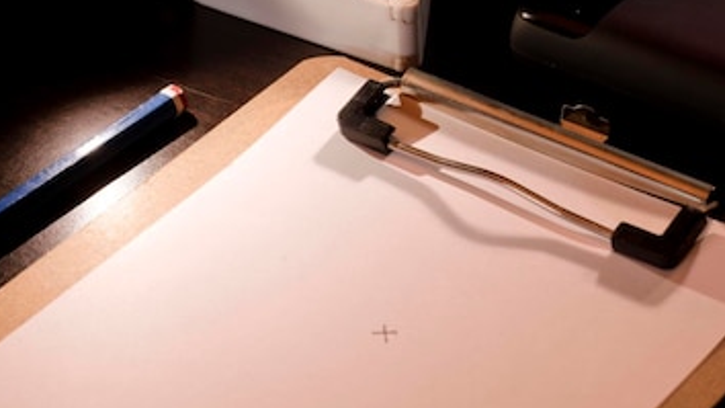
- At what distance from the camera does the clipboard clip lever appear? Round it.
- Approximately 0.47 m
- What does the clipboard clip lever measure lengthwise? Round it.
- Approximately 0.10 m
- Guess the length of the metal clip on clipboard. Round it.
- Approximately 0.11 m
